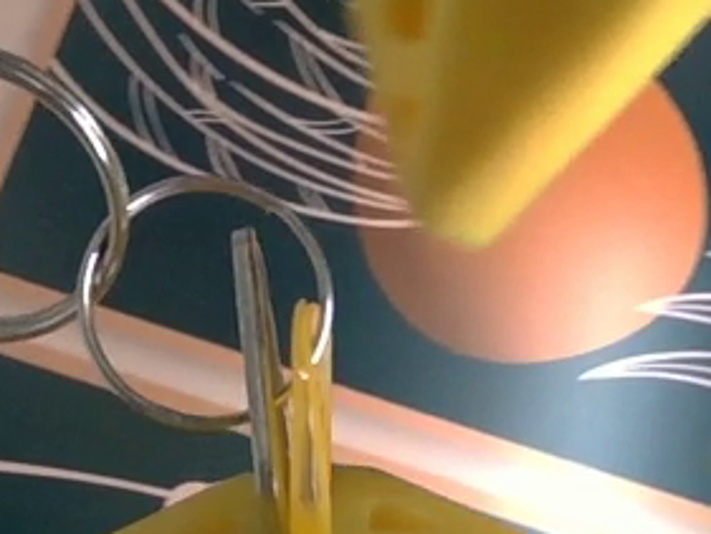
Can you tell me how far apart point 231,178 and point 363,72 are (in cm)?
10.9

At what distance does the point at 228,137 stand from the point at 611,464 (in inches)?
11.88

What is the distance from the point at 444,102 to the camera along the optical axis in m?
0.121

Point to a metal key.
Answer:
[259, 368]

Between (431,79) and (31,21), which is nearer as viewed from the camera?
(431,79)

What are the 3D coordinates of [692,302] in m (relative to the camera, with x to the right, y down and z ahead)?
(0.209, 0.021, 0.644)

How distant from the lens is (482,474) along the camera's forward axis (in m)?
0.608

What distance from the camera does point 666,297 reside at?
64.1 cm

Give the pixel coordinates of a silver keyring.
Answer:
(206, 304)

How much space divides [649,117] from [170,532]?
2.041 ft

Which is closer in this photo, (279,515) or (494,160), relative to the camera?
(279,515)

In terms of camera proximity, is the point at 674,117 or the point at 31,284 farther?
the point at 674,117

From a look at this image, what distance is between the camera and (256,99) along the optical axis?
24.24 inches

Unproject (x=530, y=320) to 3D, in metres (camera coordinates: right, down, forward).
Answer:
(0.105, 0.031, 0.626)

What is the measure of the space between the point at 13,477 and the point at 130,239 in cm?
14.9

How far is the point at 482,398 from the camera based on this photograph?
0.614 metres

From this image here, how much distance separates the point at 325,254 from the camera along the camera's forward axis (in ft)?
2.001

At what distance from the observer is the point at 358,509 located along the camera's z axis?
84 millimetres

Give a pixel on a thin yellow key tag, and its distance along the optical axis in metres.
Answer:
(304, 418), 0.071 metres

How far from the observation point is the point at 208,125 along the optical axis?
1.995ft
